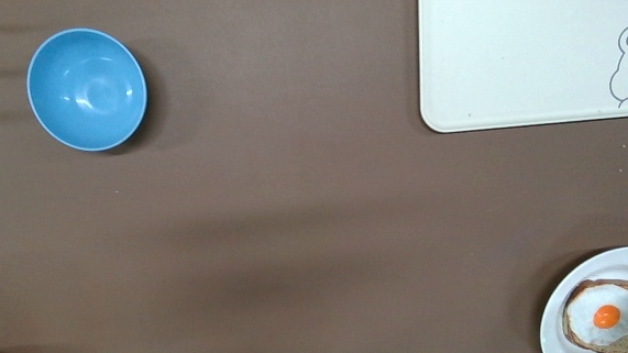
the blue bowl depth: 0.515 meters
the blue bowl physical width: 0.128 meters
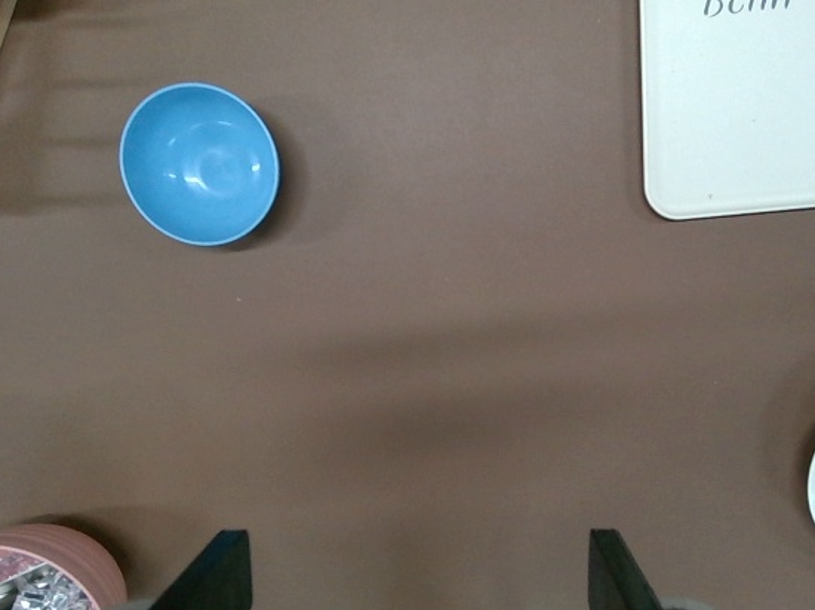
the blue bowl depth: 0.518 meters
